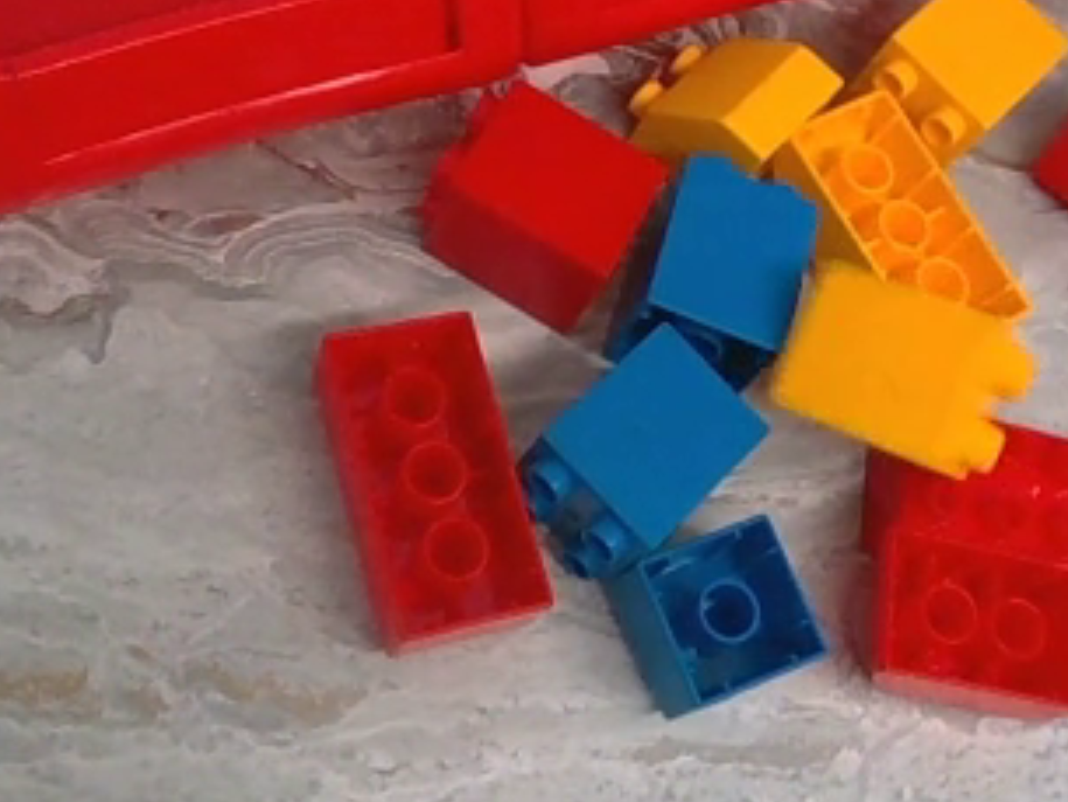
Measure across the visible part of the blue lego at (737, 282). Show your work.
Actual size: about 3.2 cm
Edges: (653, 254), (796, 302)
Size in the image = sqrt((796 - 653)^2 + (302 - 254)^2) = 151 px
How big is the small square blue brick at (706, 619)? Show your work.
Actual size: about 3.7 cm
Edges: (633, 651), (797, 580)
Size in the image = sqrt((797 - 633)^2 + (651 - 580)^2) = 179 px
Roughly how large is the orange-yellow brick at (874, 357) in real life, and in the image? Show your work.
Actual size: about 4.2 cm
Edges: (796, 326), (991, 404)
Size in the image = sqrt((991 - 796)^2 + (404 - 326)^2) = 210 px
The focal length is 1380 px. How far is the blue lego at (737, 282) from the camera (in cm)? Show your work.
Distance from the camera = focal length * actual size / size in the image = 1380 * 3.2 / 151 = 29.2 cm
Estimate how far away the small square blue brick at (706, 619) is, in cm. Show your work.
Distance from the camera = focal length * actual size / size in the image = 1380 * 3.7 / 179 = 28.5 cm
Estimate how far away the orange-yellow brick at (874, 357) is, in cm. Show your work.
Distance from the camera = focal length * actual size / size in the image = 1380 * 4.2 / 210 = 27.6 cm
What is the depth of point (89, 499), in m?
0.279
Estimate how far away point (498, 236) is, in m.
0.291
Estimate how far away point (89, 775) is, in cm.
26.3
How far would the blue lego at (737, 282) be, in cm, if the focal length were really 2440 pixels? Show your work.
Distance from the camera = focal length * actual size / size in the image = 2440 * 3.2 / 151 = 51.7 cm
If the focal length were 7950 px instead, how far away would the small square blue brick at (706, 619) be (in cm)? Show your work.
Distance from the camera = focal length * actual size / size in the image = 7950 * 3.7 / 179 = 164.3 cm
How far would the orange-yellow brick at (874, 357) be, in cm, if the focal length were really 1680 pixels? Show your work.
Distance from the camera = focal length * actual size / size in the image = 1680 * 4.2 / 210 = 33.6 cm
